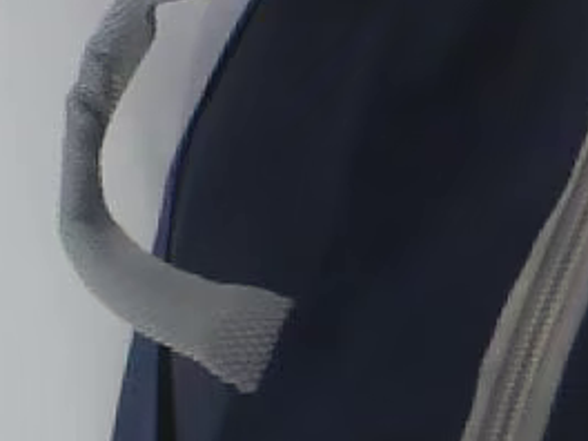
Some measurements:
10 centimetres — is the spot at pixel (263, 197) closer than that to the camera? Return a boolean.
false

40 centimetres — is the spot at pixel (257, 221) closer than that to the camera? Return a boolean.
true

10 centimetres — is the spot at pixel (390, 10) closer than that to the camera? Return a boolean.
false

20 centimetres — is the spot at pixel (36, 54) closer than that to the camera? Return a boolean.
false

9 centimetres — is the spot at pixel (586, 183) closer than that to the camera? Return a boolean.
false

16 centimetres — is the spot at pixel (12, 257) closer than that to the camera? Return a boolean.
false

